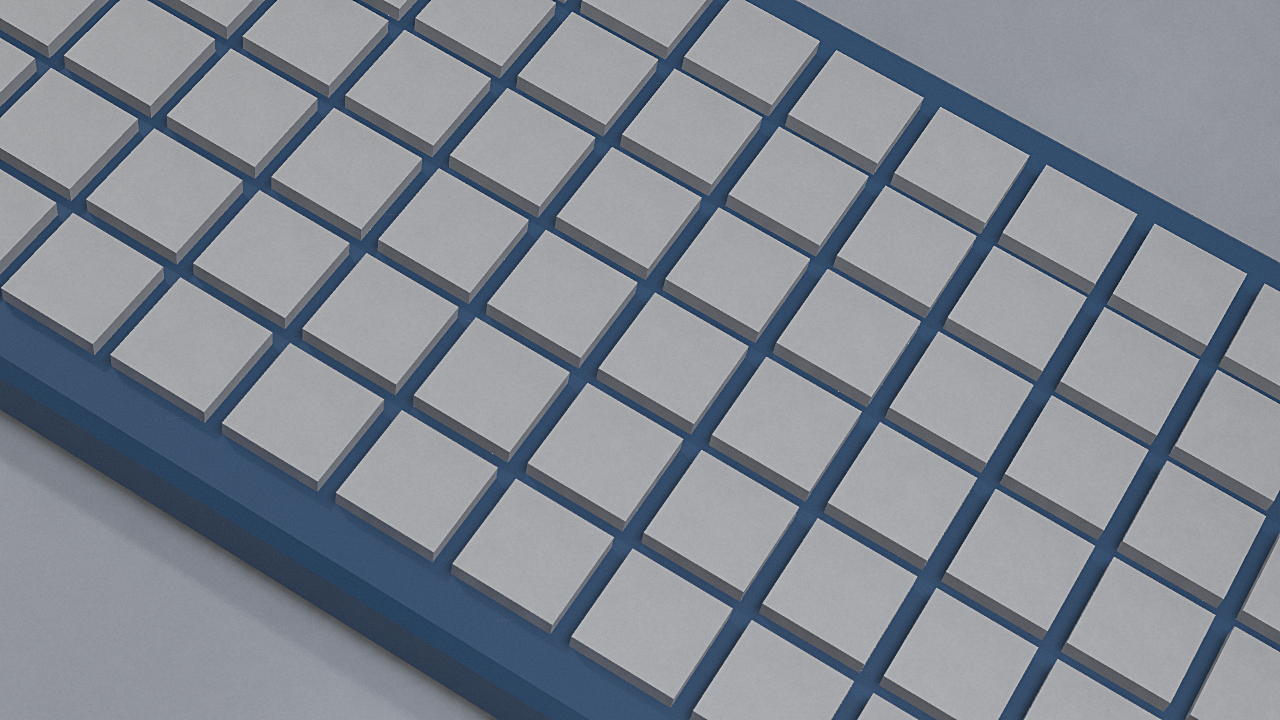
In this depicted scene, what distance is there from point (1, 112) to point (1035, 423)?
16.0 cm

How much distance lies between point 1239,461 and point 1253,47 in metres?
0.098

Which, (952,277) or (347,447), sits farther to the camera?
(952,277)

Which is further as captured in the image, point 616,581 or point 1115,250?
point 1115,250

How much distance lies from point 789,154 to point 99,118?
10.4 centimetres

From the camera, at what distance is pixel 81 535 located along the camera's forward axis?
12.89 inches

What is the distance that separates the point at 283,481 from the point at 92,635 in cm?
3.4

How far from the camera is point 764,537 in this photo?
1.057 feet

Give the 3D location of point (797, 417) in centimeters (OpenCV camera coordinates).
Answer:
(2.3, 0.8, 33.3)

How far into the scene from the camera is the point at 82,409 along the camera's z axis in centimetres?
32.2

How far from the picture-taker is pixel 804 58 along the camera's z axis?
1.209 ft

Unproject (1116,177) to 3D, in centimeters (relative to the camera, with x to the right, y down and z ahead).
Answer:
(7.5, -2.9, 36.8)

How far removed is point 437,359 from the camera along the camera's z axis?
1.096ft

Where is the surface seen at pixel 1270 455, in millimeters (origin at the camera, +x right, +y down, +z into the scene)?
(92, 14, 340)

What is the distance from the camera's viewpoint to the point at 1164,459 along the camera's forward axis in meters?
0.341

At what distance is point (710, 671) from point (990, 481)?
5.2cm

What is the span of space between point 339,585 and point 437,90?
8.3cm

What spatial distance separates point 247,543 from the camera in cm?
32.1

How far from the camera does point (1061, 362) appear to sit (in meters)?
0.348

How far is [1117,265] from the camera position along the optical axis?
1.177ft
